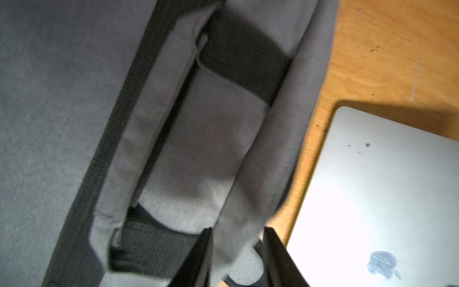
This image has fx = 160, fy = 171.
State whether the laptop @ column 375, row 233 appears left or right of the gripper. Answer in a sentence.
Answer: To reach the laptop @ column 375, row 233, the hand has to go right.
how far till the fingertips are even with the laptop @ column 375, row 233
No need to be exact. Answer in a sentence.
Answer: The fingertips would come level with the laptop @ column 375, row 233 after a forward move of 9 centimetres.
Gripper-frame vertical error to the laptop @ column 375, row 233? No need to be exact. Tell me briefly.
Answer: Shift 12 centimetres down.
